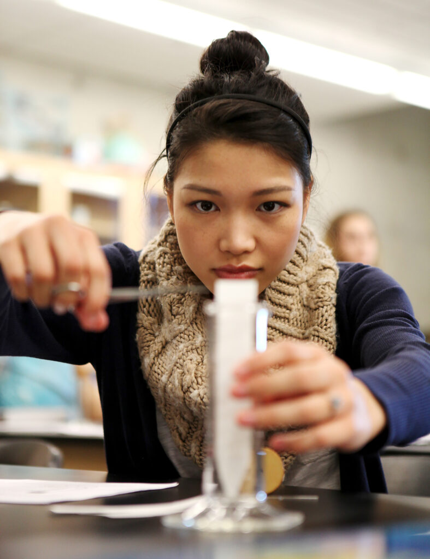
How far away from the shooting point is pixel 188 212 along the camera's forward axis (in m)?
0.85

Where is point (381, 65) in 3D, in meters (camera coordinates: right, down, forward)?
(0.84, -1.07, 3.37)

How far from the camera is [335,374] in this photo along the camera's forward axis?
0.49 m

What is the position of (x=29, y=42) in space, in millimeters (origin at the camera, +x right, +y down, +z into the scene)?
(-895, -1144, 3230)

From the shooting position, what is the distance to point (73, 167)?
306cm

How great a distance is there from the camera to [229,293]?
0.50 metres

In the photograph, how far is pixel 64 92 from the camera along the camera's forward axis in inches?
138

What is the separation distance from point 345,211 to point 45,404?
1568 millimetres

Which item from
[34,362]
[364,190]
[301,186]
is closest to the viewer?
[301,186]

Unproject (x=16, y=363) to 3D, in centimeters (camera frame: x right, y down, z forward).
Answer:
(-85, 36, 286)

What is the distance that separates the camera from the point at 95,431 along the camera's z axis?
6.64 ft

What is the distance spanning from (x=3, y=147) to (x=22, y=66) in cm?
53

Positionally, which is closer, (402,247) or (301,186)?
(301,186)

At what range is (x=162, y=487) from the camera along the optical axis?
730mm

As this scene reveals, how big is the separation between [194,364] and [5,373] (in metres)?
2.14

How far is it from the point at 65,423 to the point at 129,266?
1423mm

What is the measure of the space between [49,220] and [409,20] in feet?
9.27

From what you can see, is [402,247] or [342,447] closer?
[342,447]

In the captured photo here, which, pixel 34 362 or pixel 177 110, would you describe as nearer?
pixel 177 110

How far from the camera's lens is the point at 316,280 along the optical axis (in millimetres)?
1034

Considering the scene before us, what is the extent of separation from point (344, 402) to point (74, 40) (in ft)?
10.1

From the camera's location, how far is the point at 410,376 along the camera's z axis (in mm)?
610

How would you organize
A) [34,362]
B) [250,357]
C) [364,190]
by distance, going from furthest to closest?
1. [364,190]
2. [34,362]
3. [250,357]
